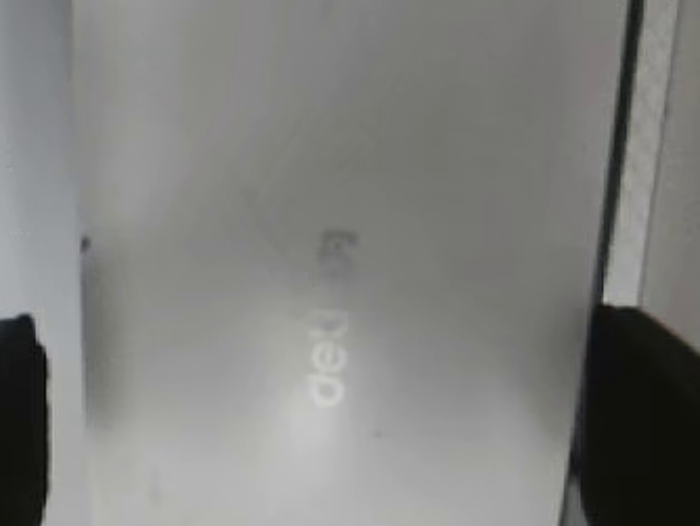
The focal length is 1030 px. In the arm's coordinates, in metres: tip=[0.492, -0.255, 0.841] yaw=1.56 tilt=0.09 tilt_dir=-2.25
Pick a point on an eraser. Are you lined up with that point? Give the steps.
Eraser: at (348, 208)
Going straight down, the gripper lands at: (313, 343)
Offset right in the image ≈ 0.005 m
Offset up in the image ≈ 0.017 m
Image right, in the arm's axes = (cos(yaw), sin(yaw)) = (cos(1.56), sin(1.56)) = (0.011, 1.000)
Image up, in the arm's axes = (-sin(yaw), cos(yaw)) = (-1.000, 0.011)
Move = offset right * image right + offset up * image up = 0.005 * (0.011, 1.000) + 0.017 * (-1.000, 0.011) = (-0.017, 0.005) m
New position = tip + move = (0.492, -0.255) + (-0.017, 0.005) = (0.475, -0.250) m
Length of the move = sqrt((-0.017)^2 + 0.005^2) = 0.018 m
Lined up (within 0.02 m)? 0.018 < 0.02, so yes
